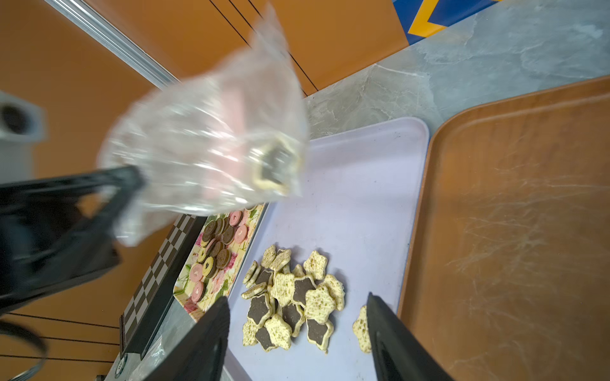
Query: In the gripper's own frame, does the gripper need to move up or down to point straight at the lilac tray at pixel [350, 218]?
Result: down
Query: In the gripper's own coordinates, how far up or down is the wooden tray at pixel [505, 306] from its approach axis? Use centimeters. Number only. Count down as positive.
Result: 3
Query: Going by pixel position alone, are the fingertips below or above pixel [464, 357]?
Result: Above
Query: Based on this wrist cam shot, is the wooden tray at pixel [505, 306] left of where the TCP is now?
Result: No
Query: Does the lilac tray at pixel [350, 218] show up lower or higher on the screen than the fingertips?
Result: Higher
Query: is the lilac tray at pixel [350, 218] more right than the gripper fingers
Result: Yes
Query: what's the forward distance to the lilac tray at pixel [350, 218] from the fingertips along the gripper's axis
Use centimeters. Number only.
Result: 14
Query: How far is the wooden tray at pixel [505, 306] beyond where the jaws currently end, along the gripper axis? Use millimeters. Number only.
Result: 24
